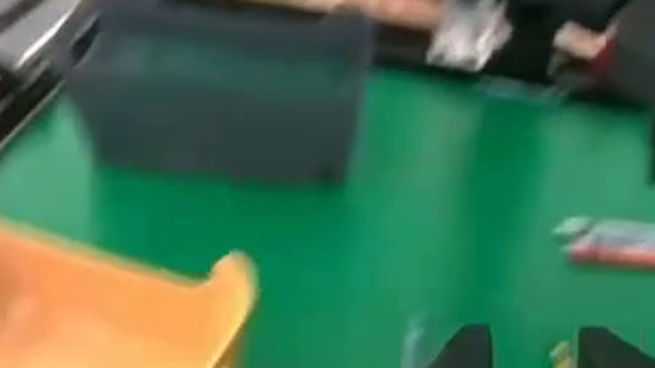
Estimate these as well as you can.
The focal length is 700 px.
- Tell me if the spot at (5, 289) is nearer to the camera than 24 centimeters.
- no
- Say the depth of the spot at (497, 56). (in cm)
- approx. 61.9 centimeters
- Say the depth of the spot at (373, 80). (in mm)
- approx. 618 millimeters
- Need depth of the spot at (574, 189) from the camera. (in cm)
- approx. 51.1 centimeters
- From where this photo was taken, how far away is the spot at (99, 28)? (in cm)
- approx. 56.1 centimeters
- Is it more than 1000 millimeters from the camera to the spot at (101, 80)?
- no
